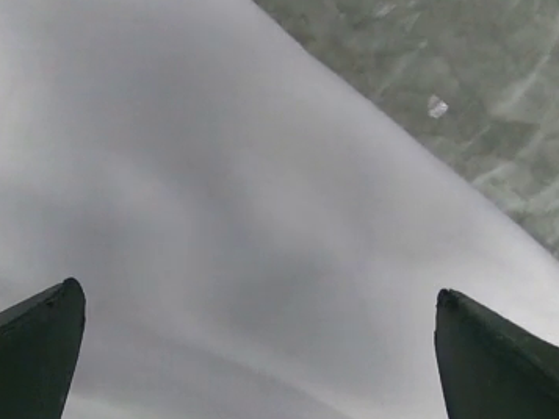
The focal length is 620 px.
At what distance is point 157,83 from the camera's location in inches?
6.62

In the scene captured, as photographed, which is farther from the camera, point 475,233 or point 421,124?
point 475,233

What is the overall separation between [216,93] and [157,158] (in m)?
0.025

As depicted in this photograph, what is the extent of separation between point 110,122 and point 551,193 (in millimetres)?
154

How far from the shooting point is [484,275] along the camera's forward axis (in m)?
0.223

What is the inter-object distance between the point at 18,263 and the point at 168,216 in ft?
0.146

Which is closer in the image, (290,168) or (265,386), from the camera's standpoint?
(290,168)

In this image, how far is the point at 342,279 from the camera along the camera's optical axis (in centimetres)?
20.6

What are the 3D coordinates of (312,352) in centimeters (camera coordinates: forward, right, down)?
(21.3, 1.1, 5.0)

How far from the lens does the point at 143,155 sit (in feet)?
0.570

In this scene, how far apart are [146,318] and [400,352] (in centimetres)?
9.4

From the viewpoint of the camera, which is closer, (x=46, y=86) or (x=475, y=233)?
(x=46, y=86)

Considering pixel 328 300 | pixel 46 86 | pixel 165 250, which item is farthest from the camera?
pixel 328 300

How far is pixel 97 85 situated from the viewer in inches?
6.46

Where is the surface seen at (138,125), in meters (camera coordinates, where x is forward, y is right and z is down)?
(0.171, -0.039, -0.023)

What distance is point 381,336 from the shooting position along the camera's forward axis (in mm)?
219

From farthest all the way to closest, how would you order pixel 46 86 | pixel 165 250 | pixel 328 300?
pixel 328 300 > pixel 165 250 > pixel 46 86

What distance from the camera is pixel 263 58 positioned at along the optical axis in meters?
0.174

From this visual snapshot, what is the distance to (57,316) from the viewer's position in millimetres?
133

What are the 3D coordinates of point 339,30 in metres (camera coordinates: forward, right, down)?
(0.177, 0.017, -0.051)

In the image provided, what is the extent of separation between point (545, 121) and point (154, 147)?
0.131m

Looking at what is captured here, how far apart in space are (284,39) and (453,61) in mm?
55

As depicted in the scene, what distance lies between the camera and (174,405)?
205mm
